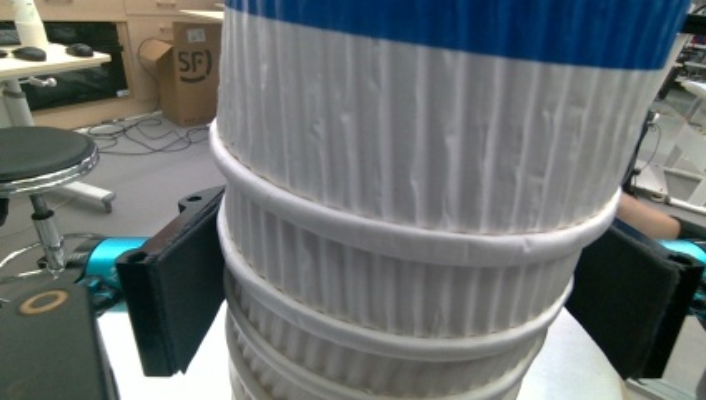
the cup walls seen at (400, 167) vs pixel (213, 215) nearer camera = The cup walls seen at (400, 167).
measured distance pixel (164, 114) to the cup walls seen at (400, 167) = 303.2 centimetres.
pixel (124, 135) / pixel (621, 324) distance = 270.3 centimetres.
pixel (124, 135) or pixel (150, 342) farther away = Pixel (124, 135).
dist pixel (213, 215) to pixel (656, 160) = 349.8 centimetres.
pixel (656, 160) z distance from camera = 269.0 centimetres.
